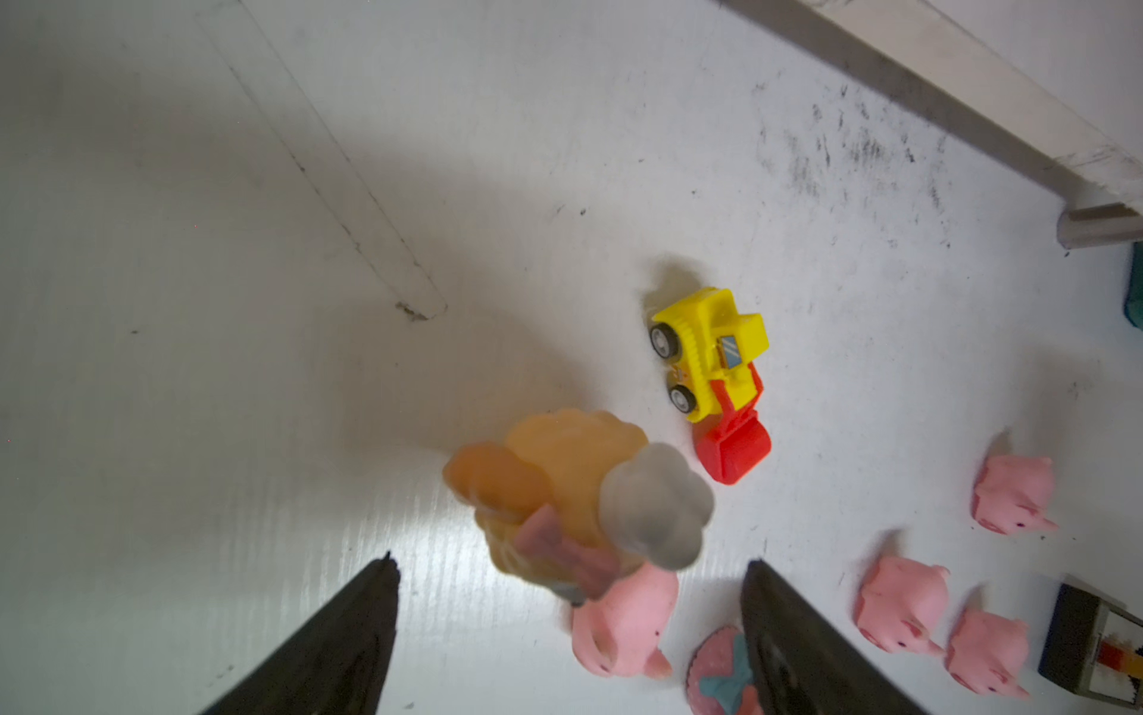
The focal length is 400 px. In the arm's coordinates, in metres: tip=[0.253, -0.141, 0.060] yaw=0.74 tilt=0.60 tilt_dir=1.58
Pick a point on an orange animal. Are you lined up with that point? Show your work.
Orange animal: pixel (556, 482)
Spot straight below the gripper: (513, 505)
Error right in the picture ≈ -0.005 m (measured in the arm's xy plane; from this camera angle, the point appears right of the landing spot)
Error up in the picture ≈ 0.025 m
Picture right, in the arm's axes = (cos(yaw), sin(yaw)) = (cos(0.74), sin(0.74)) = (0.738, 0.674)
Picture up, in the arm's axes = (-sin(yaw), cos(yaw)) = (-0.674, 0.738)
Move = error right × picture right + error up × picture up = -0.005 × (0.738, 0.674) + 0.025 × (-0.674, 0.738) = (-0.021, 0.015) m
Target = tip + move = (0.253, -0.141) + (-0.021, 0.015) = (0.232, -0.126) m
Length of the move = √((-0.021)² + 0.015²) = 0.026 m
Lined up (within 0.02 m)? 0.026 ≥ 0.02, so no
